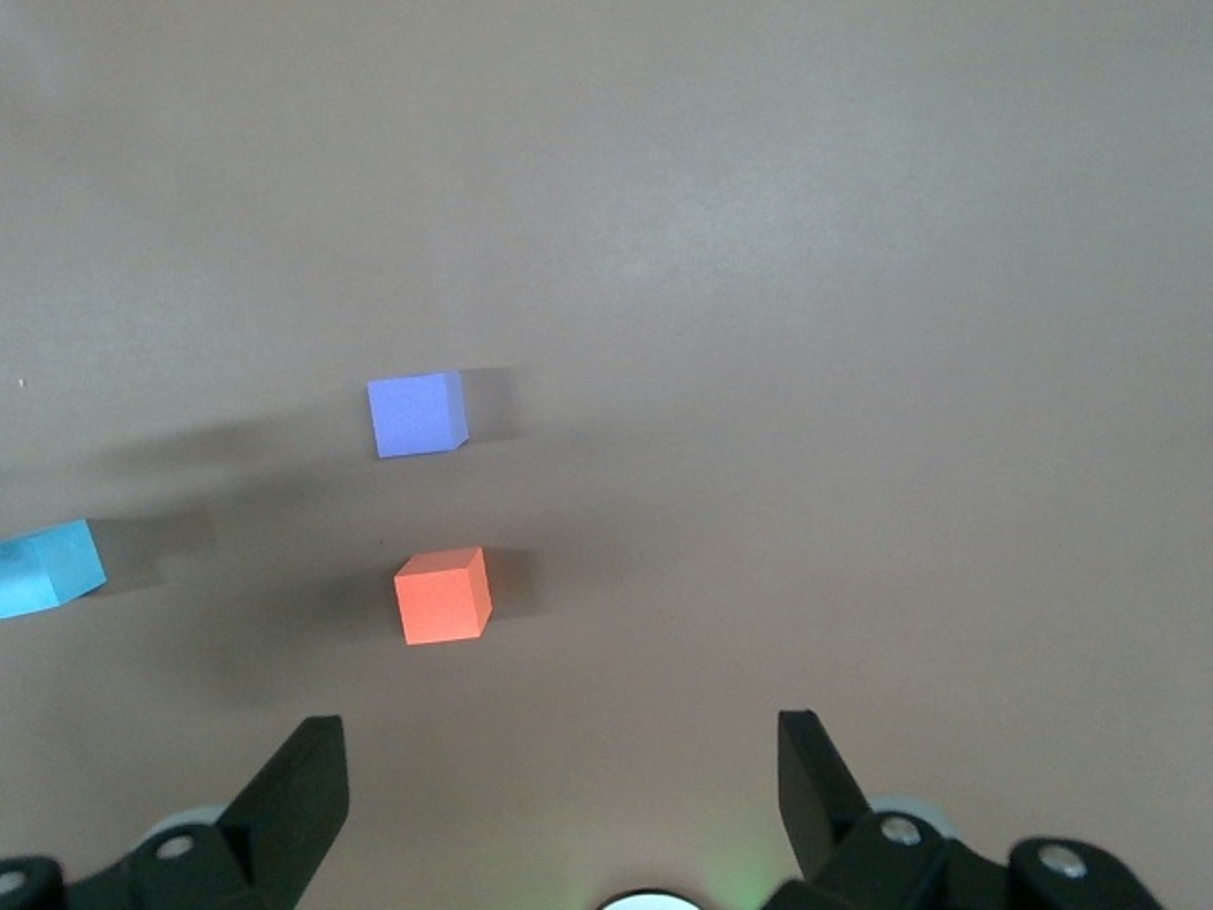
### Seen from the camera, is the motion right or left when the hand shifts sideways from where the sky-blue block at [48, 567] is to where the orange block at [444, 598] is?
right

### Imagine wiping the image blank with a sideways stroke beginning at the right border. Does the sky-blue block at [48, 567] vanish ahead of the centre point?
no

